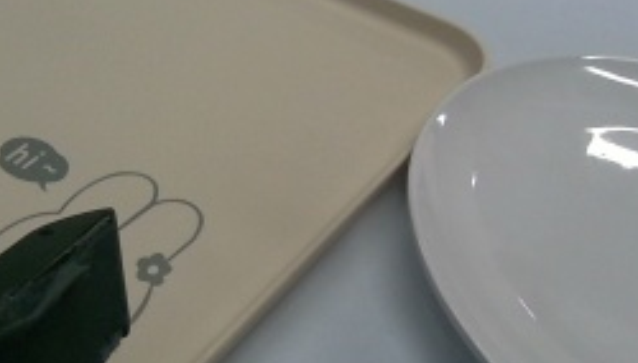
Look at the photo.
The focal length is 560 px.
1. distance from camera to point (340, 1)? No need to be exact.
31cm.
2. From the camera's viewpoint, is point (435, 80) closer in than point (207, 361)? Reply YES or NO.
NO.
3. Let me know whether point (358, 164) is farther from the camera than 16cm. Reply YES or NO.
YES.
4. Now determine: point (358, 274) or point (580, 11), which is farther from the camera?
Point (580, 11).
